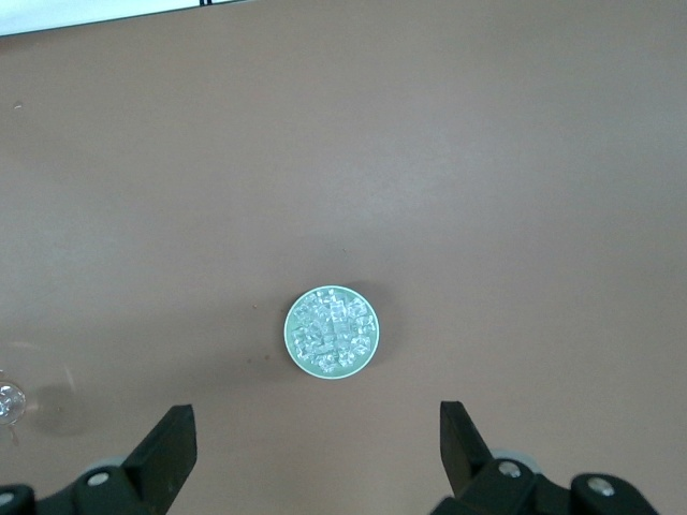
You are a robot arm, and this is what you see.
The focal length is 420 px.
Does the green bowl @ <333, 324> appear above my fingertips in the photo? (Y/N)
Y
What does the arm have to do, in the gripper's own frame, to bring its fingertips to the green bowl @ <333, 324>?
0.3 cm to the left, 8.5 cm down, 43.2 cm forward
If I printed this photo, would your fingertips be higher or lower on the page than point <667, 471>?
higher
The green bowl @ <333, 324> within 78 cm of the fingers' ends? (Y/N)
Y
